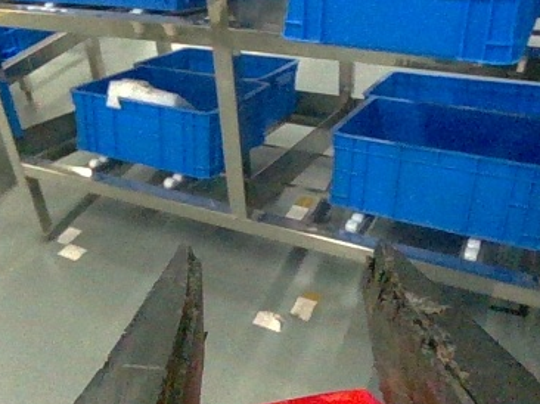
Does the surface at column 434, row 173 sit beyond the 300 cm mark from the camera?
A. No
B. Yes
A.
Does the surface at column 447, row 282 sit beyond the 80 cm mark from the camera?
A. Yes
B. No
A.
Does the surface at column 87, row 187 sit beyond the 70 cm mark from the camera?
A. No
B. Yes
B.
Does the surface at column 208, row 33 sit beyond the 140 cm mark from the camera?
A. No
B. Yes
A.
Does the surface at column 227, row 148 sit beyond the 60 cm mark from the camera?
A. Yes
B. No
A.
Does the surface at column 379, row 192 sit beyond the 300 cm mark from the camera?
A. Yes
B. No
B.
